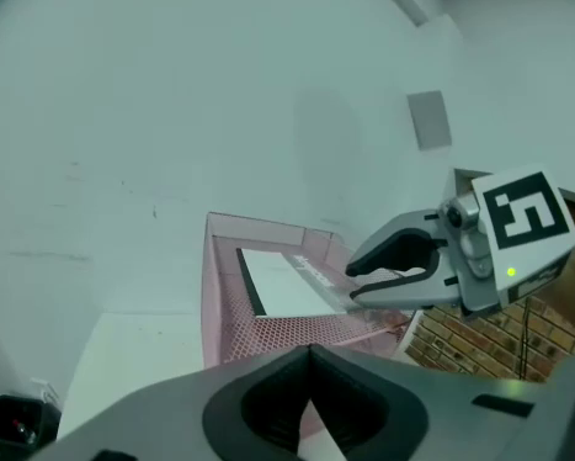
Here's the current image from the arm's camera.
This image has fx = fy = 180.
**Pixel [421, 289] or pixel [169, 333]: which one is nearer the camera?**
pixel [421, 289]

**At what distance from the camera does pixel [419, 143] appear? I need it in centimetres. No need to be exact.**
about 66 cm

**Pixel [315, 162] vs pixel [411, 242], which is nearer the lens?**
pixel [411, 242]

**Please tell me the depth of pixel [390, 305] as seen from the camera. I need it in centimetres. No need to be exact.**
about 14 cm

**Checking: how far is pixel [315, 162] from pixel [411, 242]? I need it in centimetres. No need to be exact.**
about 39 cm

**Pixel [453, 286] closer than 25 cm to the lens? (yes/no)**
yes

**Q: distance between pixel [169, 333] and pixel [421, 289]? I need it in centimetres. No need to be exact.**
about 55 cm

